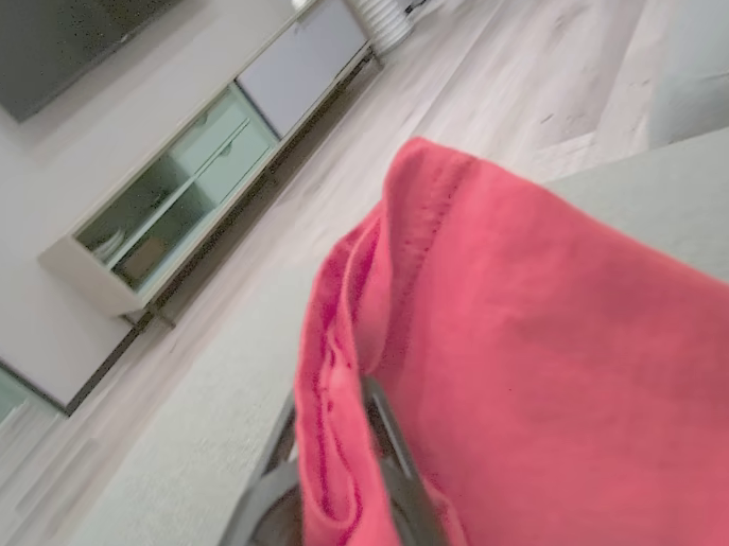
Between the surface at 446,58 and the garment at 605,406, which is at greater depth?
surface at 446,58

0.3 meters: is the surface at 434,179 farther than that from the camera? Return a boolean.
False

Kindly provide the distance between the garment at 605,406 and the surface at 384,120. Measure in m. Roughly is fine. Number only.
2.2

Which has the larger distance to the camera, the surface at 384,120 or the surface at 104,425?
surface at 384,120

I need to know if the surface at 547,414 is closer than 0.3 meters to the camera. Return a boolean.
True

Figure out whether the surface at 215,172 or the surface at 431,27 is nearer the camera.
surface at 215,172

